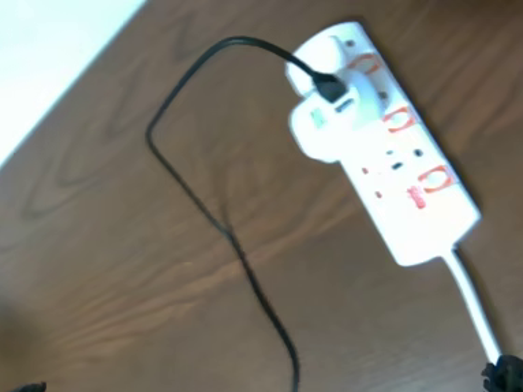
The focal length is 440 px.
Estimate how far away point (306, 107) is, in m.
0.338
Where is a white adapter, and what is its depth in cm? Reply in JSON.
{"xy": [365, 131], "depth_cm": 34.3}
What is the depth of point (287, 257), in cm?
40.9
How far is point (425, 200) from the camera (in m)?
0.318
